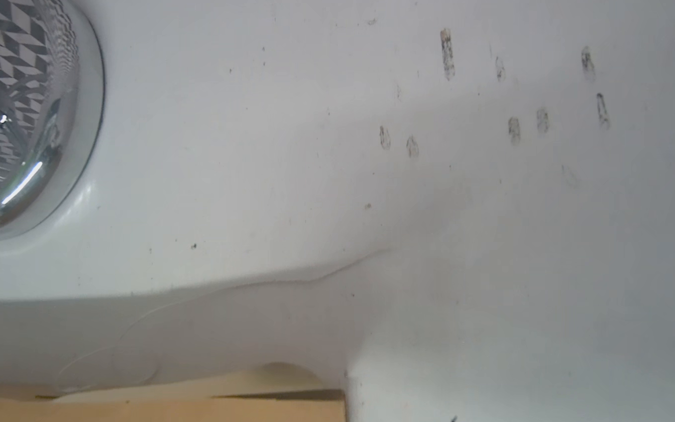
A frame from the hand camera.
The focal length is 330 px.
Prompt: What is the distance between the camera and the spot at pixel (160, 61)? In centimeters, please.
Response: 18.3 centimeters

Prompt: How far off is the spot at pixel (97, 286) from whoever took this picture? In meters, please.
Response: 0.163 meters

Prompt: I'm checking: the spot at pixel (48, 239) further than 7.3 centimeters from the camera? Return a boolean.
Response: true

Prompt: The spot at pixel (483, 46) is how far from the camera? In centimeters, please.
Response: 15.5 centimeters

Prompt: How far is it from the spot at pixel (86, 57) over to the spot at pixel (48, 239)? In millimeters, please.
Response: 97 millimeters

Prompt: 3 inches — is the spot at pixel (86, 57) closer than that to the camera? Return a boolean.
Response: false

